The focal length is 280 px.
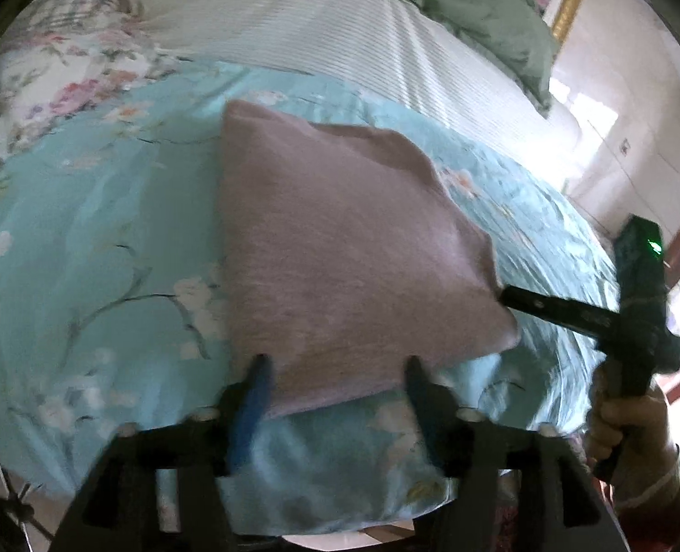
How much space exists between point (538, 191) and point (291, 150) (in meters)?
0.648

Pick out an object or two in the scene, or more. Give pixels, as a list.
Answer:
- bed (93, 264)

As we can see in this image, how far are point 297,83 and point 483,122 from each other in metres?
0.485

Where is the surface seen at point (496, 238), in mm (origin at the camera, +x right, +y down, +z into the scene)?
(204, -50, 323)

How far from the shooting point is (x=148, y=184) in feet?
0.632

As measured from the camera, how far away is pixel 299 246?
153mm

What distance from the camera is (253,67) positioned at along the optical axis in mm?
441

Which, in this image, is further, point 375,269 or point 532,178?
point 532,178

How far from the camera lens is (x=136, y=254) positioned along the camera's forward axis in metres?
0.148

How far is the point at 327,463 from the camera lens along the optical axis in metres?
0.117

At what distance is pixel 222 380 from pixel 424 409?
0.305ft

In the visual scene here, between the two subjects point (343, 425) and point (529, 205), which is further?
point (529, 205)

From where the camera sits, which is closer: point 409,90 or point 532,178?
point 409,90

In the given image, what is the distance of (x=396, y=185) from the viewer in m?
0.239

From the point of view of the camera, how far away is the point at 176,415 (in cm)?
10.3

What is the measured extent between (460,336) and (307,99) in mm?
452

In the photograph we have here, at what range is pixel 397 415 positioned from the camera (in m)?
0.141

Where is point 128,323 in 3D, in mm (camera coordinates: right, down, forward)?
(-115, 25, 119)
